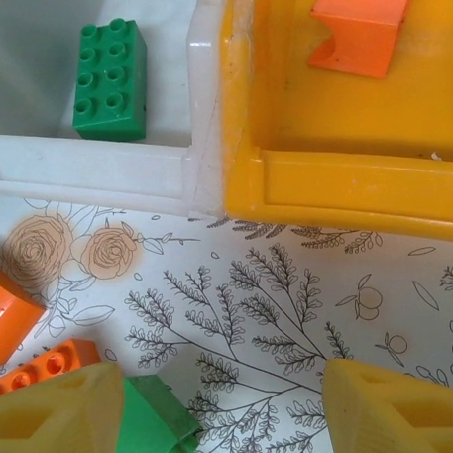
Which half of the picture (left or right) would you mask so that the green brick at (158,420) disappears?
left
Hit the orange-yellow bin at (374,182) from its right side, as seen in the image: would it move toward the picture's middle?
yes
